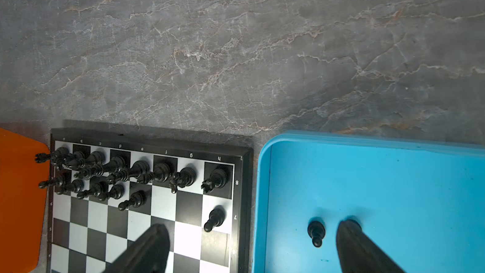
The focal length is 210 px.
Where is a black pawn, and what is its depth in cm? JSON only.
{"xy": [316, 232], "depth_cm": 18.1}
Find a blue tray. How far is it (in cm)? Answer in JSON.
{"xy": [410, 203], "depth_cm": 17.1}
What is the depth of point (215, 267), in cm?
20.6
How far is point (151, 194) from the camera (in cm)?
22.8
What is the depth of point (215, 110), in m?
0.225
